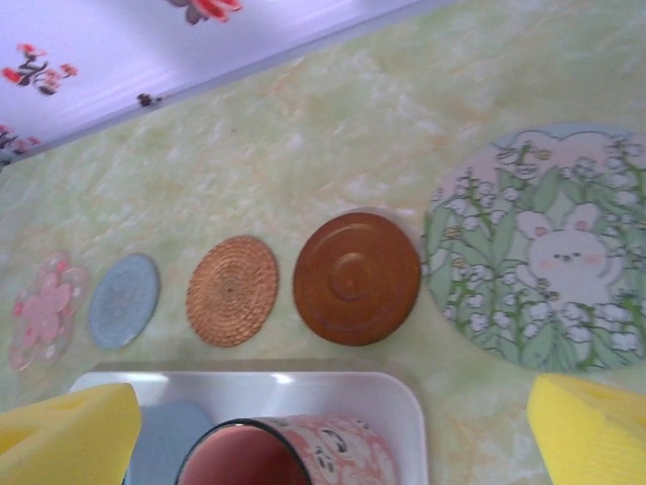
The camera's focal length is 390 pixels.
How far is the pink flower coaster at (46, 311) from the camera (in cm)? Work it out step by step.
Physical size ≈ 14.7 cm
Edge pixels: (28, 366), (64, 253)
Size in the image = √((64 - 28)² + (366 - 253)²) = 119 px
Distance = focal length · physical size / size in the image = 390 · 14.7 / 119 = 48.2 cm
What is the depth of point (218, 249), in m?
0.403
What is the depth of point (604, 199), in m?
0.263
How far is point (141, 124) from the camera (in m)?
0.556
